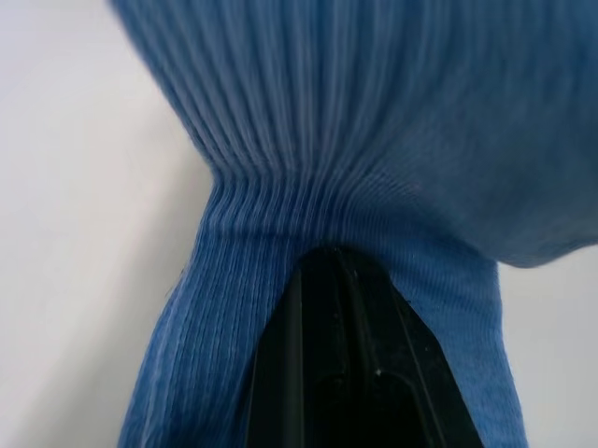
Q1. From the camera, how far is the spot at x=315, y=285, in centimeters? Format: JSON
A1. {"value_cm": 7.3}

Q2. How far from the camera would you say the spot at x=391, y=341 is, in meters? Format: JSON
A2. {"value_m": 0.061}

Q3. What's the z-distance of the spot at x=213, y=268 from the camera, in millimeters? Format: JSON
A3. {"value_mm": 82}

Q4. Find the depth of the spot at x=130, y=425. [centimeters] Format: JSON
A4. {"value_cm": 7.2}

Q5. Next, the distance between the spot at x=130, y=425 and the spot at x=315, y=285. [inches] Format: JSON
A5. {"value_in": 1.8}

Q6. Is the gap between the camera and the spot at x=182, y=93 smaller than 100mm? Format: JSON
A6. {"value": true}

